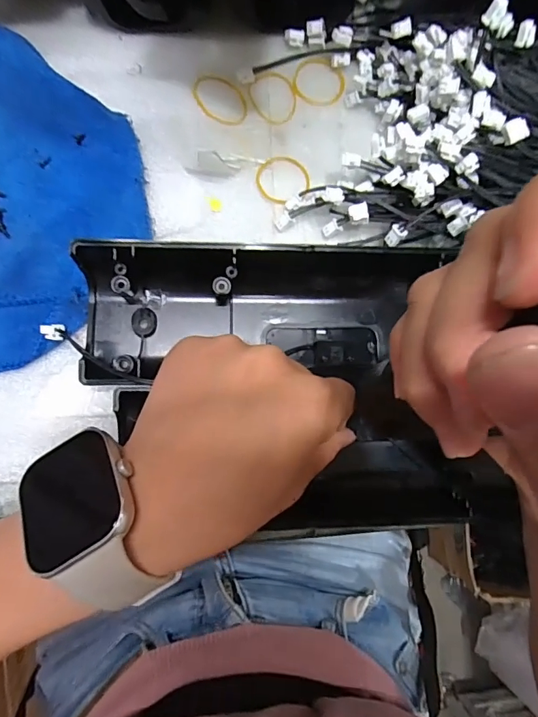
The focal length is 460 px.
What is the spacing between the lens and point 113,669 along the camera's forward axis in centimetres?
35.2

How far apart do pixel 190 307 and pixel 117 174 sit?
0.080 meters

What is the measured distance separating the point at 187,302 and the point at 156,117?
104 millimetres

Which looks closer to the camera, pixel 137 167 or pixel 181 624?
pixel 137 167

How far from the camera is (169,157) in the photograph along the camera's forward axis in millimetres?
253

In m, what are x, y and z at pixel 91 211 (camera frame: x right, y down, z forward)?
(-0.095, -0.079, 0.246)

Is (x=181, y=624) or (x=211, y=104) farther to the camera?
(x=181, y=624)

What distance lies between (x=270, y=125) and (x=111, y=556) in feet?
0.783

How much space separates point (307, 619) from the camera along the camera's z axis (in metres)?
0.369

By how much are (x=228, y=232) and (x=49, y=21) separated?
157 millimetres

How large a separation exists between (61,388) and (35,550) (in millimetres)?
101

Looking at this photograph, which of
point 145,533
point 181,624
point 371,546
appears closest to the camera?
point 145,533

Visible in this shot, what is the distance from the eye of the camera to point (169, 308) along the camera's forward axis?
9.76 inches

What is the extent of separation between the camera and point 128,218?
248 millimetres

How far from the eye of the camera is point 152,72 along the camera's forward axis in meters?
0.263

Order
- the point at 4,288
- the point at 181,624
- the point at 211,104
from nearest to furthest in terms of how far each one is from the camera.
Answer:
the point at 4,288
the point at 211,104
the point at 181,624

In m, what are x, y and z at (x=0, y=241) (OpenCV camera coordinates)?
(-0.141, -0.061, 0.240)

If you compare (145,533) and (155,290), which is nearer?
(145,533)

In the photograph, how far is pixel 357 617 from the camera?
0.367m

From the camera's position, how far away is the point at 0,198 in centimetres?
24.2

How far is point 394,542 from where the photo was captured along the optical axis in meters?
0.475

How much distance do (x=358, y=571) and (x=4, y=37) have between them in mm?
464

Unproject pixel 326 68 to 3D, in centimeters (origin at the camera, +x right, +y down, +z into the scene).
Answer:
(3.4, -17.1, 27.2)
